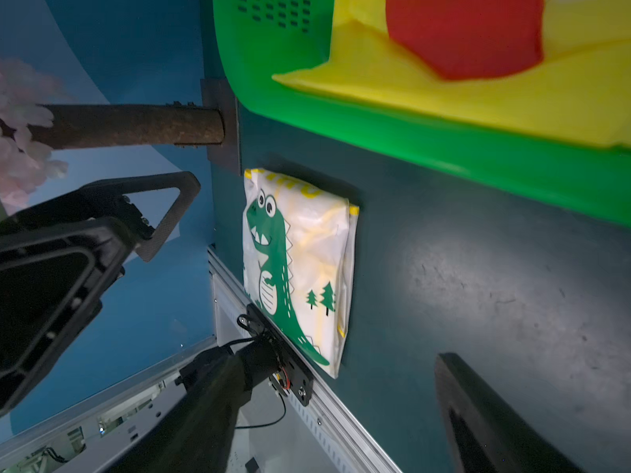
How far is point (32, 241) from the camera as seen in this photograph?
0.344 ft

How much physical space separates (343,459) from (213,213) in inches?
20.49

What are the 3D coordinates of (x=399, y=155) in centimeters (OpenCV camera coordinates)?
(4.1, -3.7, 12.6)

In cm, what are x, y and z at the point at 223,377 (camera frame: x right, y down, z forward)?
(-2.8, 4.1, 8.5)

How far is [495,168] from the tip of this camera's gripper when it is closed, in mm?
96

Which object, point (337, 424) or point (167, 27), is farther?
point (167, 27)

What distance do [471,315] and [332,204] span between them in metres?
0.159

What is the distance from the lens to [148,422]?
374mm

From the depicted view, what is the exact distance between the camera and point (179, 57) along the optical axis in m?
0.496

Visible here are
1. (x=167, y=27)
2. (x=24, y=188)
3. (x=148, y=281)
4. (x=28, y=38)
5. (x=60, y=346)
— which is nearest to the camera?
(x=60, y=346)

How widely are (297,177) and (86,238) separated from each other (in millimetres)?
262

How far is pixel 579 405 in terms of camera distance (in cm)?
17.1

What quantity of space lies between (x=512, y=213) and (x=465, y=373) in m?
0.143

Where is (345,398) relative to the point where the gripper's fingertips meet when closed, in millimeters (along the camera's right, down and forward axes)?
(38, 164, 279)

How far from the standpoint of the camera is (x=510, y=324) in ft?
0.633

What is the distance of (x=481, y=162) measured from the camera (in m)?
0.101

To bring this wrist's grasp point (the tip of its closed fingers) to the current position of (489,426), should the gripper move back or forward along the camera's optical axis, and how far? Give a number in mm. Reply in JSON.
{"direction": "back", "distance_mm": 31}

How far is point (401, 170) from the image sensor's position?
233 millimetres

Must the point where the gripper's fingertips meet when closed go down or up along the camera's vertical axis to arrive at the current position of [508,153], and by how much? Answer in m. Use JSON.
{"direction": "up", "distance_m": 0.078}

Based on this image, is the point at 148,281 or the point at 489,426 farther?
the point at 148,281

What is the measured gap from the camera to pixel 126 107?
0.384 meters

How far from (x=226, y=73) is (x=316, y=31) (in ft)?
0.314

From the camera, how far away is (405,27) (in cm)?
16.4

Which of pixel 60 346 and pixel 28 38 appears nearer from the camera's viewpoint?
pixel 60 346

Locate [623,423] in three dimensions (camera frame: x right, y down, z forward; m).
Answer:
(0.191, 0.109, 0.157)

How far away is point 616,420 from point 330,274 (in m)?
0.232

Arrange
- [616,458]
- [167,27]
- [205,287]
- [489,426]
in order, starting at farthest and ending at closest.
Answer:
[205,287]
[167,27]
[616,458]
[489,426]
